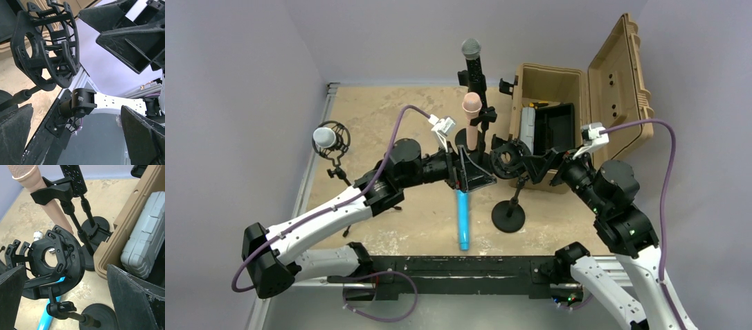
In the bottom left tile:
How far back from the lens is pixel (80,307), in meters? 0.447 meters.
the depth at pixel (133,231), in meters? 0.355 meters.
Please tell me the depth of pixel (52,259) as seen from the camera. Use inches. 22.2 inches.
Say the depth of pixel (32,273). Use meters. 0.223 meters.
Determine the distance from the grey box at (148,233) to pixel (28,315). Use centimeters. 43.6 centimeters.
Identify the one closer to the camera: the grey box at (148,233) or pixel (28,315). The grey box at (148,233).
